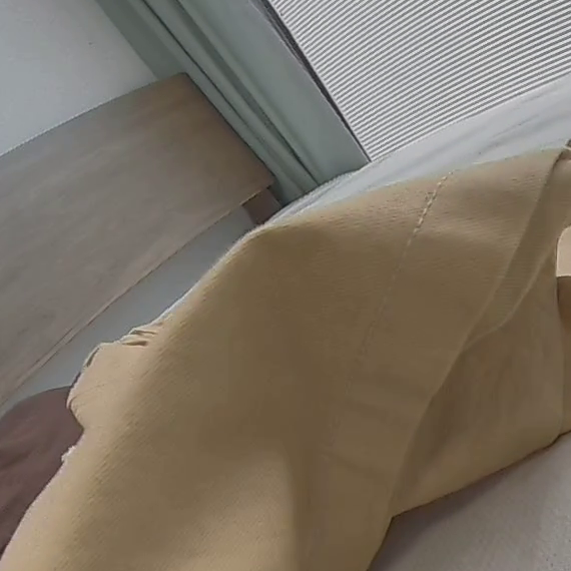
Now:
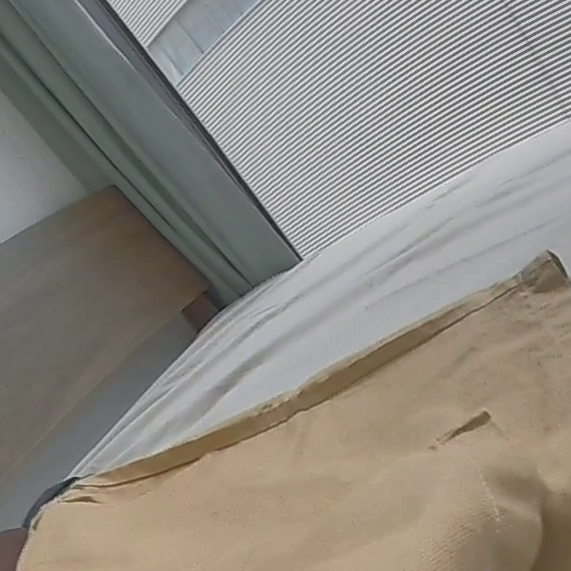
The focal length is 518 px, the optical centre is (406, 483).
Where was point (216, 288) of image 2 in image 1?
[281, 183]
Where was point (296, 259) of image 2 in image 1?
[366, 160]
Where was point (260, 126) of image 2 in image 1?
[342, 21]
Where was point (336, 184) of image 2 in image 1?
[416, 85]
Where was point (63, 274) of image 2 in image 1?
[128, 157]
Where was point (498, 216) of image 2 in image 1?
out of view
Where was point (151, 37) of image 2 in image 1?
out of view
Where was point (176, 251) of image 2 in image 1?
[244, 144]
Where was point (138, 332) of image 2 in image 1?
[200, 220]
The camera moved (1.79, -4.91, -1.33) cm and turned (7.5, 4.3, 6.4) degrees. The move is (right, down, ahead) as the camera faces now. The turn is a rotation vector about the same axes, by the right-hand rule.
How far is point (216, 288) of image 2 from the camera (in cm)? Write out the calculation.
Match in image 1: (281, 183)
Lens distortion: too large to triangulate
Estimated depth ≈ 134.8 cm
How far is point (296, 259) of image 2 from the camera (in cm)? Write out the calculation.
Match in image 1: (366, 160)
Lens distortion: too large to triangulate
Estimated depth ≈ 129.4 cm
